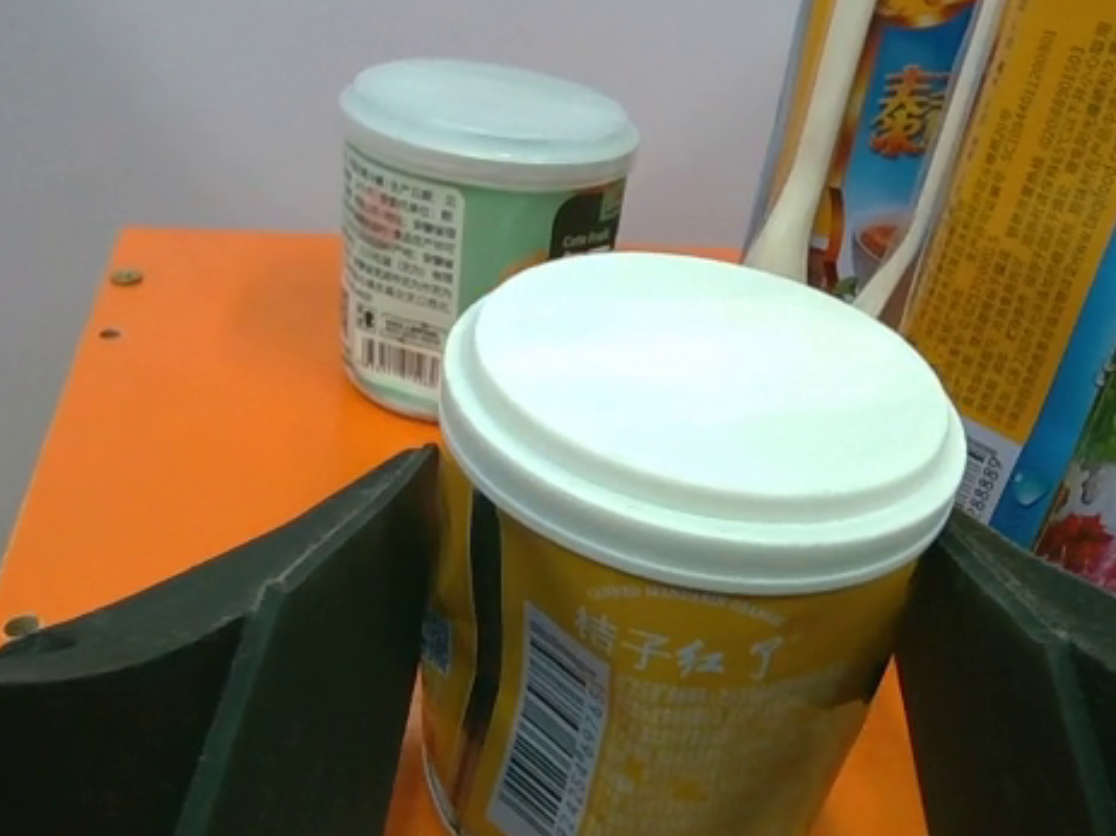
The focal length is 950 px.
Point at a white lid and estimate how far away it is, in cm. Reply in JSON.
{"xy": [692, 422], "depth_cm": 10.0}
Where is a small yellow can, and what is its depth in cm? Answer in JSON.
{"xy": [678, 555], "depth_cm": 8.9}
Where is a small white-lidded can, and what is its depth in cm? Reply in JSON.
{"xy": [485, 172], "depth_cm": 19.3}
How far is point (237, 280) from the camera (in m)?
0.270
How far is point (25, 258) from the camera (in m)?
0.463
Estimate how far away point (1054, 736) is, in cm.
7.9
